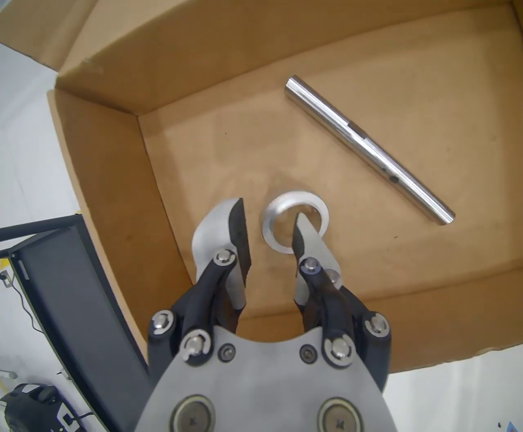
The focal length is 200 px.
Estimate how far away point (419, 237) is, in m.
0.151
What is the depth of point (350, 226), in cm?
15.7
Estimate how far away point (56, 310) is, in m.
0.535
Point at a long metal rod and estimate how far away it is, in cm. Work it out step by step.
Location: (369, 149)
Endpoints: (287, 81), (451, 221)
Span in pixels = √((451 − 287)² + (221 − 81)²) = 216 px
True span ≈ 15.6 cm
Depth = focal length × true span ÷ span in pixels = 200 × 15.6 ÷ 216 = 14.4 cm
